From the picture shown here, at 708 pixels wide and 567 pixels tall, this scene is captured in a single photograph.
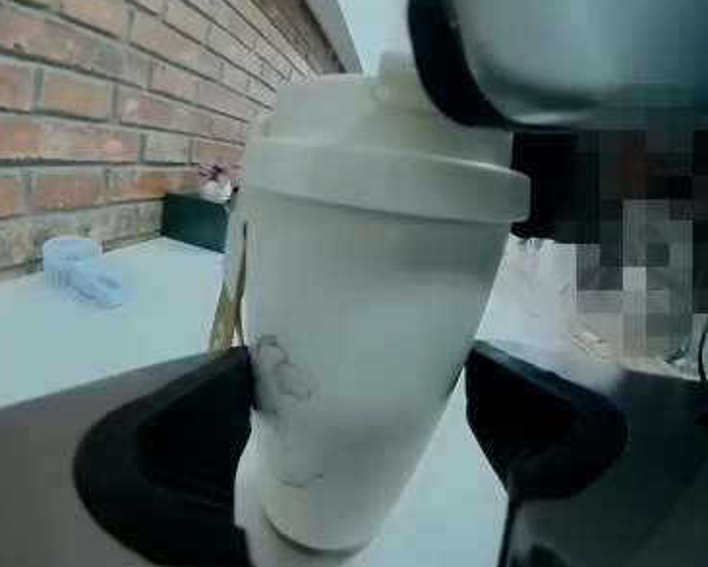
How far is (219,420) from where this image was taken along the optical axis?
0.307 ft

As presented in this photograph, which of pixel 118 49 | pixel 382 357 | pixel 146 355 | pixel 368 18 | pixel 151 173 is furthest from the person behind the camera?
pixel 368 18

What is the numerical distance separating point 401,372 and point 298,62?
102.9 cm

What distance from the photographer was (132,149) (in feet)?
1.127

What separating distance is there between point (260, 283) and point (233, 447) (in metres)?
0.066

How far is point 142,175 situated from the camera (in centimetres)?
38.1

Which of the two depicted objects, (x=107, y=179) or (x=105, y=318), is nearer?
(x=105, y=318)

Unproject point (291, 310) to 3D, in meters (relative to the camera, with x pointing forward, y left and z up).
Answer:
(0.085, 0.018, -0.008)

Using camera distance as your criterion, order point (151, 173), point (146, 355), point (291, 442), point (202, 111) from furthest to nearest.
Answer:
point (202, 111) → point (151, 173) → point (146, 355) → point (291, 442)

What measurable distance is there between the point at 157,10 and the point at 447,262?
535 millimetres

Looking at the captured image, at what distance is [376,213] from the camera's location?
0.214 feet

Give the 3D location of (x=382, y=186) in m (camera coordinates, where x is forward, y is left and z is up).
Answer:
(0.062, -0.006, 0.021)

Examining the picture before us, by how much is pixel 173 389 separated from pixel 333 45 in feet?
4.228

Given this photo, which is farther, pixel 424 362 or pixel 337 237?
pixel 424 362

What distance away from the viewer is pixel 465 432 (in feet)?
0.704

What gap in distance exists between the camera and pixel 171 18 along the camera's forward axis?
0.291 m

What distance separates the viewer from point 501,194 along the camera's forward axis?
0.066 metres

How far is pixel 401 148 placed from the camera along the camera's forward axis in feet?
0.201

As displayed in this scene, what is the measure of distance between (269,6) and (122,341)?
2.606 feet

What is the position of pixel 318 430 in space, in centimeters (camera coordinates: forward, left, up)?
(10.3, 1.2, -5.3)

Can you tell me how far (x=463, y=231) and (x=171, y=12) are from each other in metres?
0.551

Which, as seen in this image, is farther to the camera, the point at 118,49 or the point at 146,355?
the point at 118,49

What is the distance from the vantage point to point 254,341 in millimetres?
102
